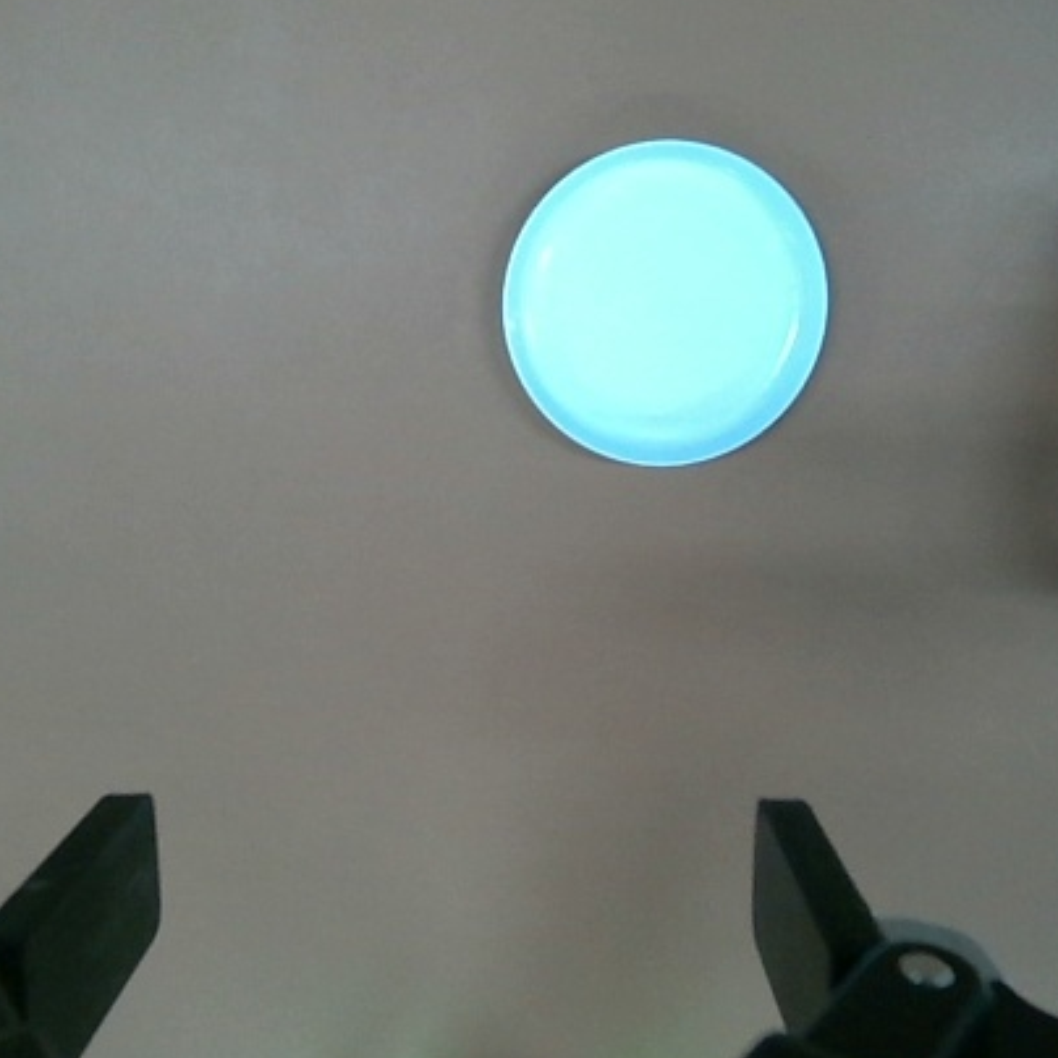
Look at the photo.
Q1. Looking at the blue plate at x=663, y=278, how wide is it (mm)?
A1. Roughly 185 millimetres.

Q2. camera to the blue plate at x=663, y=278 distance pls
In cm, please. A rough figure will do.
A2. That's 59 centimetres.

